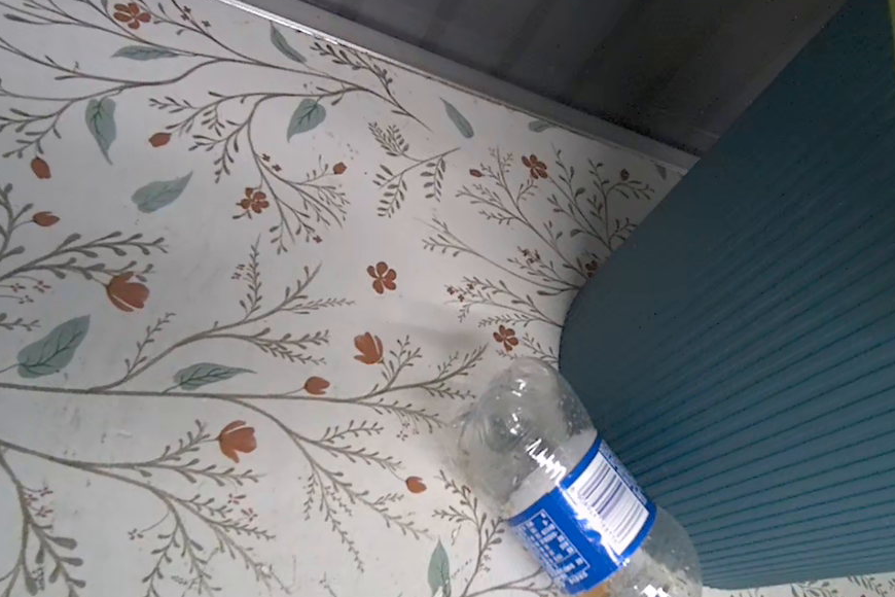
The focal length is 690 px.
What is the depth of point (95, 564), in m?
0.244
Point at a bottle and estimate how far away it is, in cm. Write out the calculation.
Location: (616, 553)
Endpoints: (552, 576), (648, 499)
Span in the image = √((648 - 552)² + (576 - 499)²) = 123 px
Real span ≈ 5.1 cm
Depth = focal length · real span / span in the image = 690 · 5.1 / 123 = 28.6 cm
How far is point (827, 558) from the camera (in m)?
0.301
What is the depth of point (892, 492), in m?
0.250
